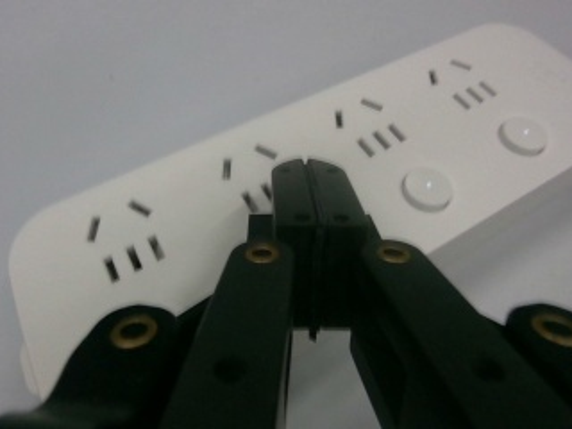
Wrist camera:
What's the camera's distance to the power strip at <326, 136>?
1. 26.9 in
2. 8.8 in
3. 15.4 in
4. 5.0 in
4.
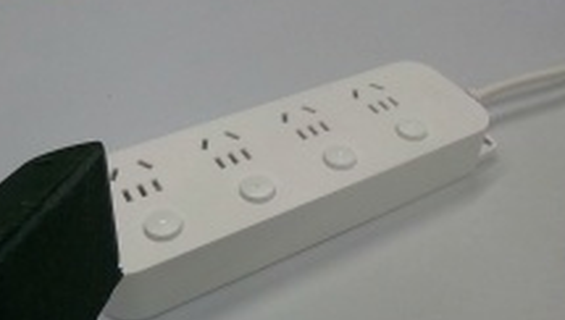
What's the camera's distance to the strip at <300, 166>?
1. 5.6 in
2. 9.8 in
2.
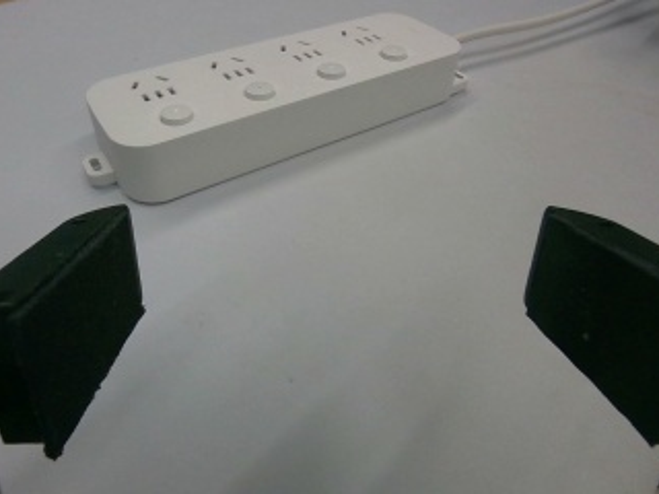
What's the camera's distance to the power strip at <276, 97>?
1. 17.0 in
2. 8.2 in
2.
